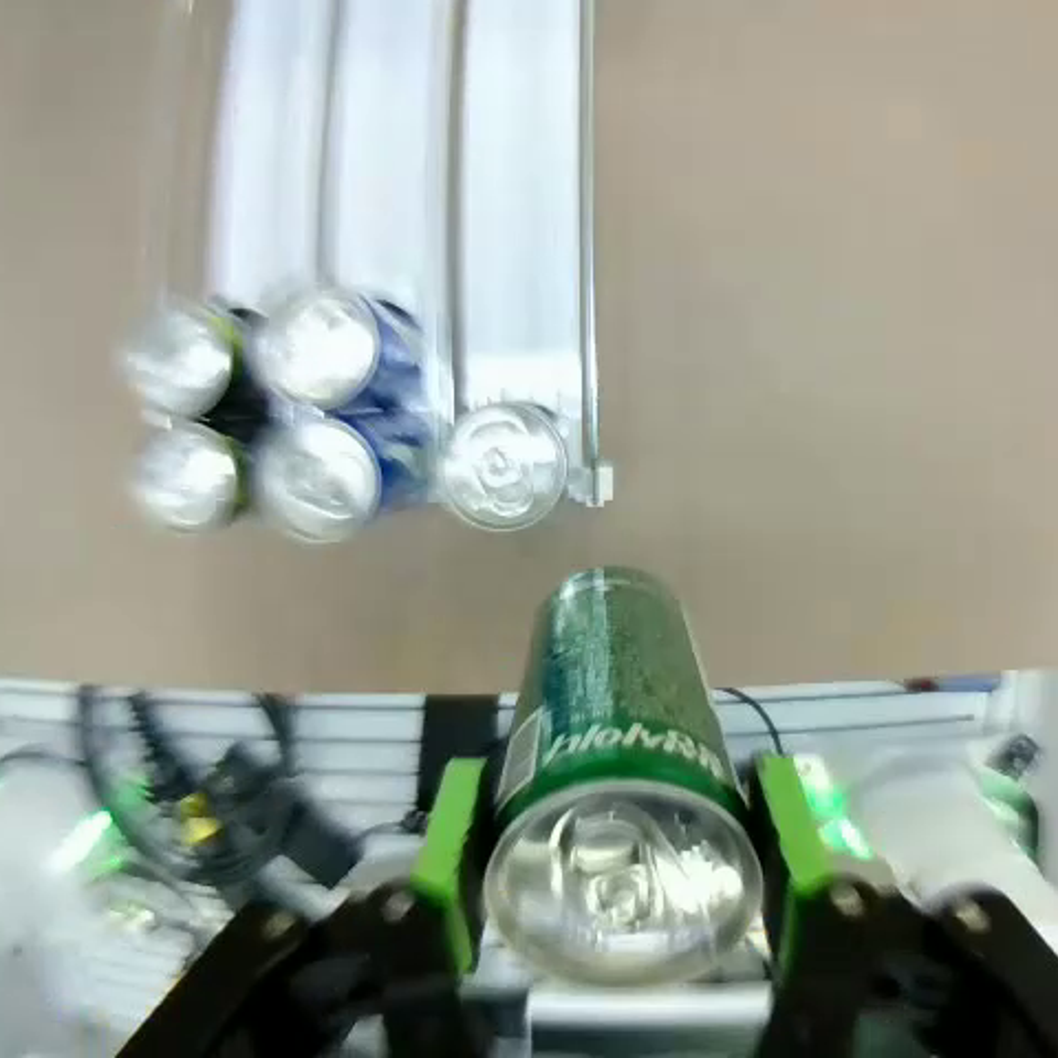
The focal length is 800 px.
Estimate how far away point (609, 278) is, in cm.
43.5
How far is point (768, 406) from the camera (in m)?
0.458
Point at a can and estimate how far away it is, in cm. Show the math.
Pixel: (503, 463)
Edge pixels: (439, 467), (567, 467)
Span in pixels = 567 - 439 = 128 px
Real span ≈ 5.1 cm
Depth = focal length * real span / span in pixels = 800 * 5.1 / 128 = 31.9 cm
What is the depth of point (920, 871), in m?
0.537
